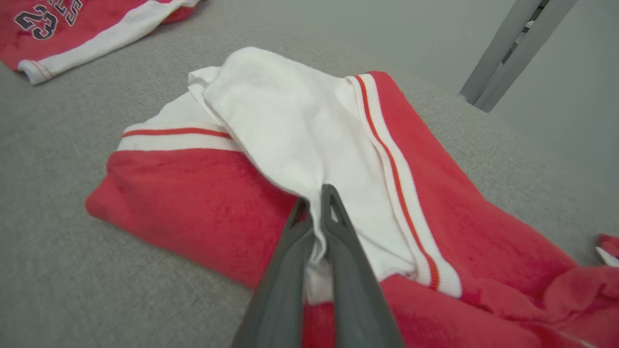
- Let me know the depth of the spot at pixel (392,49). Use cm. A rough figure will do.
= 59
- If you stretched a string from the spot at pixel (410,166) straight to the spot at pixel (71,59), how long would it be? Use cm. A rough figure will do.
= 30
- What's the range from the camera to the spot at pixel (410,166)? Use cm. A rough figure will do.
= 14
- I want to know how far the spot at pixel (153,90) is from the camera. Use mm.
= 194
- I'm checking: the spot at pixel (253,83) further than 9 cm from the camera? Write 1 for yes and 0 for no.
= 1
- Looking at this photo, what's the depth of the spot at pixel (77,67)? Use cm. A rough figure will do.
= 21
